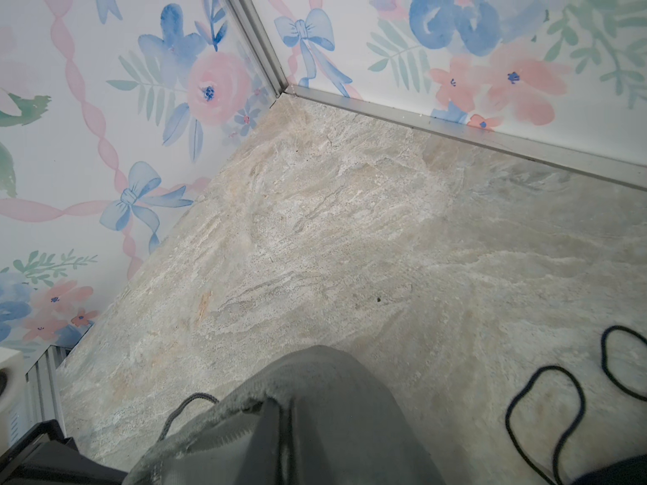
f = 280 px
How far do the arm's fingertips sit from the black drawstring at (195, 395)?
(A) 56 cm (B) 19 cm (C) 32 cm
(C)
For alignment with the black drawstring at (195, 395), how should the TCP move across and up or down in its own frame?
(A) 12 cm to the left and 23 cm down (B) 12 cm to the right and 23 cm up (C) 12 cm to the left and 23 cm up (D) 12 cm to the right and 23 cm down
(A)
